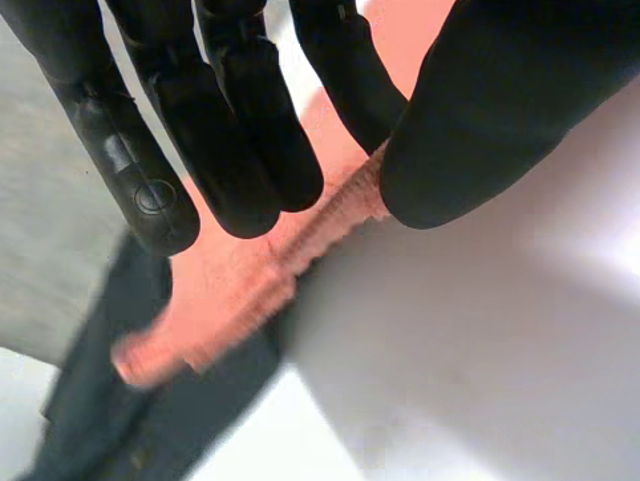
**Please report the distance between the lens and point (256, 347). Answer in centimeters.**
34.1 centimeters

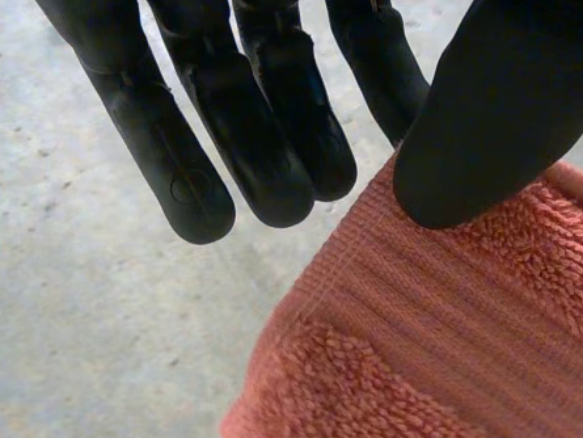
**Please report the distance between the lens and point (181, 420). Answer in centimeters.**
66.3 centimeters

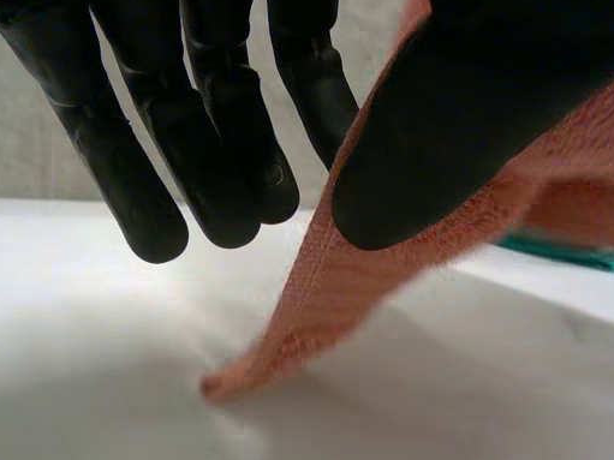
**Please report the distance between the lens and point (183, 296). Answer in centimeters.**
23.8 centimeters

